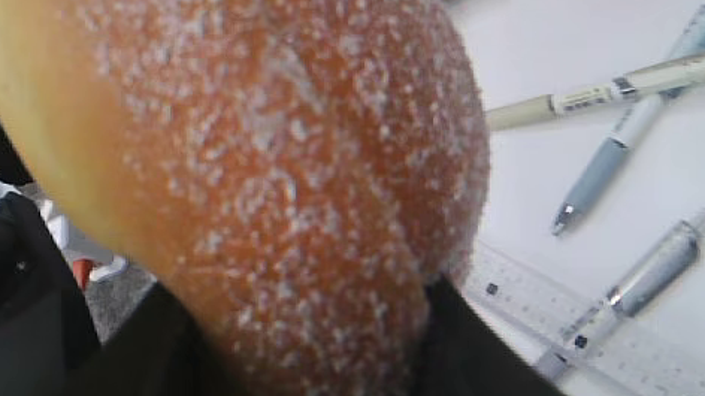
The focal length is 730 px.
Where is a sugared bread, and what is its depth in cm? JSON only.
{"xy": [241, 108], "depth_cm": 8.4}
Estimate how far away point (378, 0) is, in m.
0.096
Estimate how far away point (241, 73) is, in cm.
8.5
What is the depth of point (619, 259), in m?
0.354
